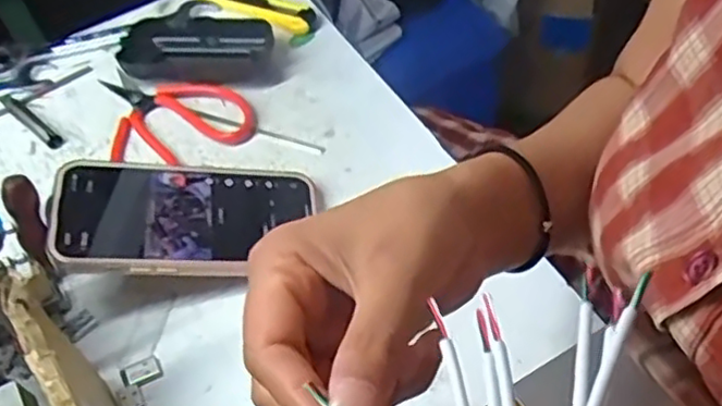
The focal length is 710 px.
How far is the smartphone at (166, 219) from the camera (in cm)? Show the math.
Opposite edges: (50, 198), (316, 211)
Actual size parallel to the image plane ≈ 15.8 cm
Apparent size = √((316 - 50)² + (211 - 198)²) = 266 px
Distance from the camera = focal length · actual size / apparent size = 710 · 15.8 / 266 = 42.2 cm
